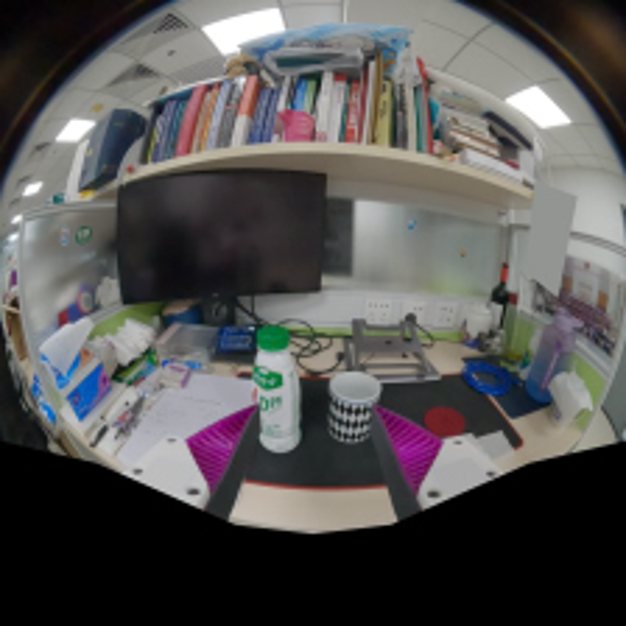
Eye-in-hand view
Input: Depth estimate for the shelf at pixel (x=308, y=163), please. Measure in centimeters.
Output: 48
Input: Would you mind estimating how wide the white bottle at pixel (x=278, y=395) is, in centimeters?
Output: 5
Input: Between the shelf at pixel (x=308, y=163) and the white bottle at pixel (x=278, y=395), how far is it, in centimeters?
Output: 48
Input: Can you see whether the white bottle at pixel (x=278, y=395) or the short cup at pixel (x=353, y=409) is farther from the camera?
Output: short cup
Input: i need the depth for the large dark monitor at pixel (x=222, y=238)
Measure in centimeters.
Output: 55
